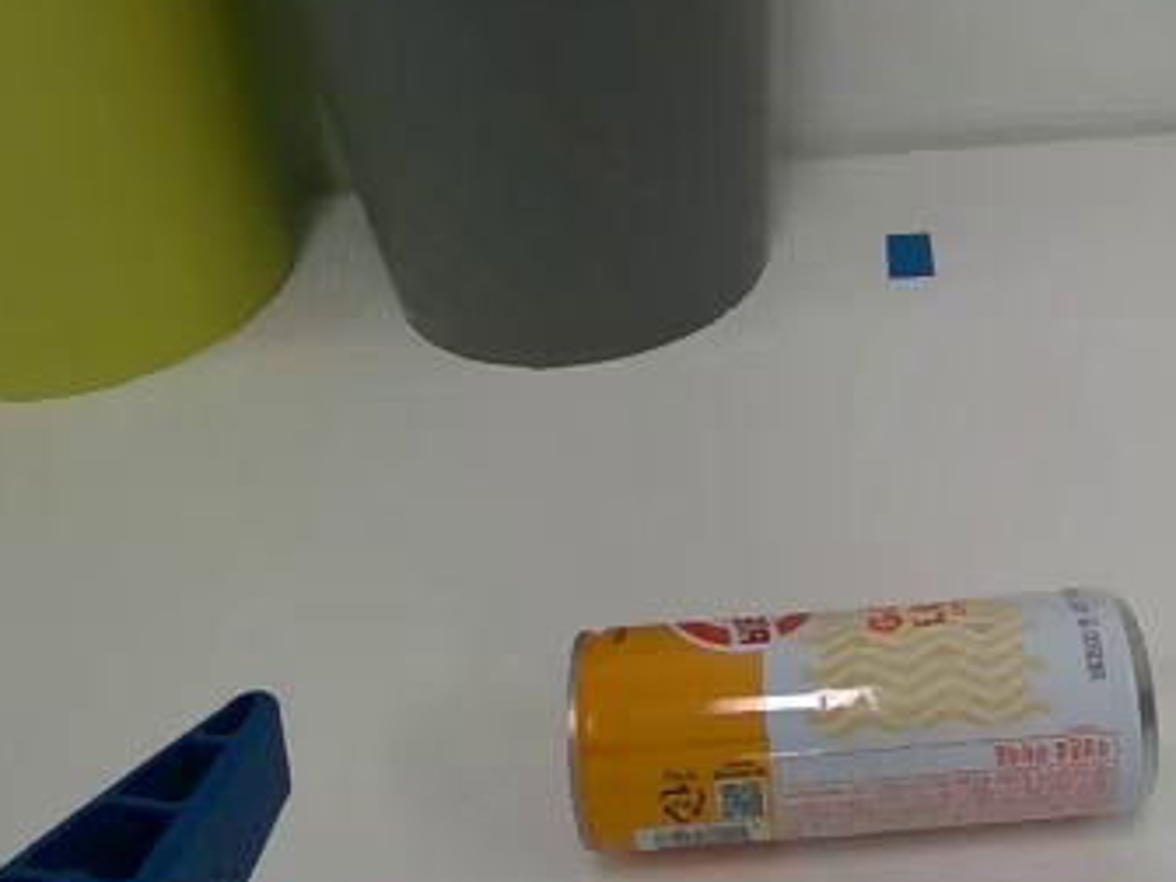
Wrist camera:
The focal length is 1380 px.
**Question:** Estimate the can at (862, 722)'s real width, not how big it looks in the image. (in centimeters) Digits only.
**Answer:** 5.2

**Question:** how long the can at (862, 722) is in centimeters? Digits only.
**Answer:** 13.1

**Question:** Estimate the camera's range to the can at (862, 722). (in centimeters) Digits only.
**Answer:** 31.0

